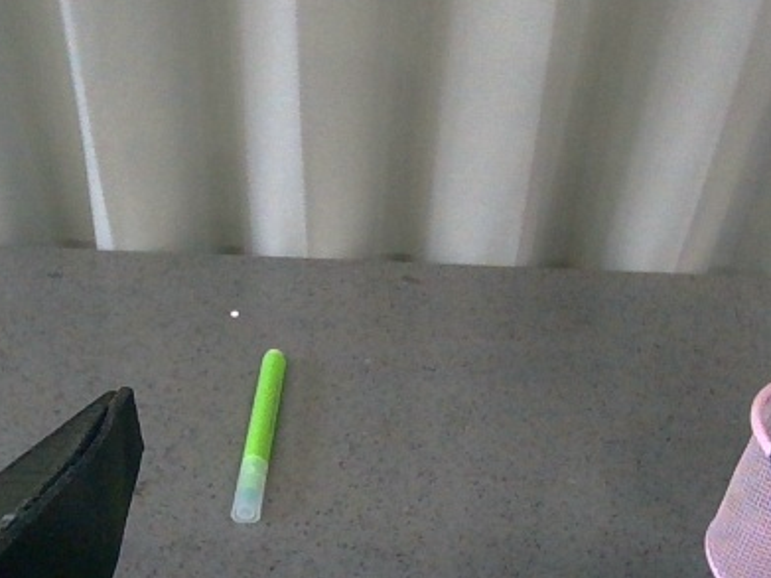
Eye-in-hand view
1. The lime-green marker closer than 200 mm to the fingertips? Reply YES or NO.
NO.
